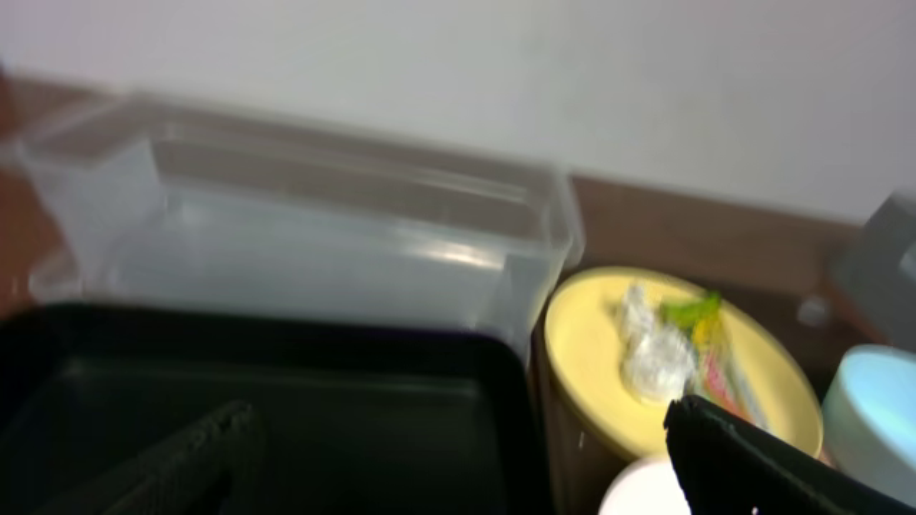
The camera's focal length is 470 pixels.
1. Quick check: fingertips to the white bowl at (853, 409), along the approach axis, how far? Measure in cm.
~13.5 centimetres
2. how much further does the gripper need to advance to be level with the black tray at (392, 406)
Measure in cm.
~13.3 centimetres
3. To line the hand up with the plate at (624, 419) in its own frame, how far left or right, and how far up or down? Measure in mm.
right: 103 millimetres, down: 146 millimetres
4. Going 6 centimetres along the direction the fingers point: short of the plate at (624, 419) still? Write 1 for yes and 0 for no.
1
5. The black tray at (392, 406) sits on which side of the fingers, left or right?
left
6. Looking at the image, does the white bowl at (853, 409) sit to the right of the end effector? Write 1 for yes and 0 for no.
1
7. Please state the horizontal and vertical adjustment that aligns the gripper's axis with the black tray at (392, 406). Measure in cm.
left: 3.9 centimetres, down: 12.4 centimetres
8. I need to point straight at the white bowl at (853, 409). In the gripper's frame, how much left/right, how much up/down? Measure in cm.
right: 23.3 centimetres, down: 12.8 centimetres
